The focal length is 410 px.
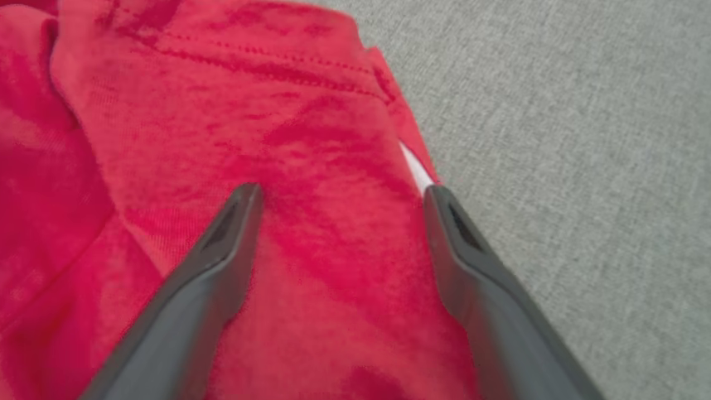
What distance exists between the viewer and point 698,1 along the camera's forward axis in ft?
0.492

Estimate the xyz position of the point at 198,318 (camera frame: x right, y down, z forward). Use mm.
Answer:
(-27, 20, 69)

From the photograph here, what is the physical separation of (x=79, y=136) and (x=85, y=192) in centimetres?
1.4

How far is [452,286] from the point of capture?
85 mm

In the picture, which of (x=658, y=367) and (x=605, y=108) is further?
(x=605, y=108)

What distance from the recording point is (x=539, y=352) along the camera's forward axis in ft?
0.218

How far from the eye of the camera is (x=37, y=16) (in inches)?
3.67

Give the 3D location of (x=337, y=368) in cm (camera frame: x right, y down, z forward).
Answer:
(-0.4, 3.5, 8.6)

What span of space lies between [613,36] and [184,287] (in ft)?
0.513

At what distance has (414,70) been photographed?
0.131 m

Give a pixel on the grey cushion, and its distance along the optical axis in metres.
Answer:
[629, 98], 0.131 metres

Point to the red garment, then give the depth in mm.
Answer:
(50,222), 91 mm

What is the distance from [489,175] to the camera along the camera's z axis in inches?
4.67

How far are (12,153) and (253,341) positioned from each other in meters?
0.071

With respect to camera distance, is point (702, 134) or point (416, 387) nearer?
point (416, 387)

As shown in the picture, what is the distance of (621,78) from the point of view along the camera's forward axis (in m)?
0.134

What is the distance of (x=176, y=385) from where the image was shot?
0.061m
